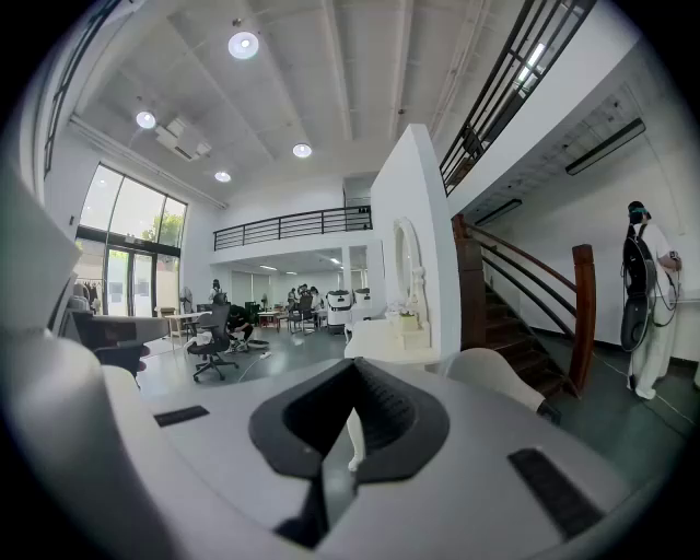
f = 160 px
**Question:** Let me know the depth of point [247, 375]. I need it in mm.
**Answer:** 1833 millimeters.

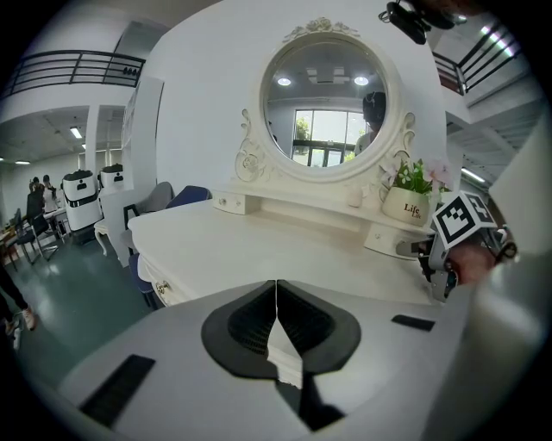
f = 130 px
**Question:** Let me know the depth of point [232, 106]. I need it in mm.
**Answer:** 491 millimeters.

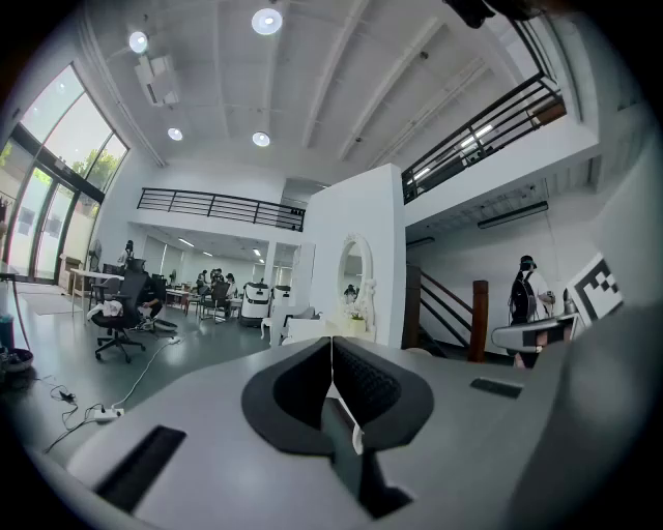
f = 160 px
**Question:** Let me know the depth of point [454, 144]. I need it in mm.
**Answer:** 1882 millimeters.

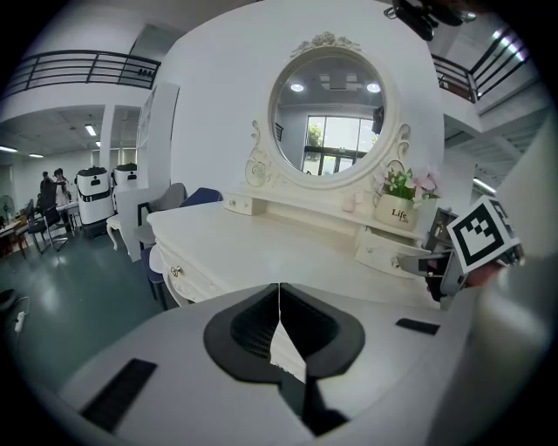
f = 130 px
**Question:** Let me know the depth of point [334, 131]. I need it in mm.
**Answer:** 417 millimeters.

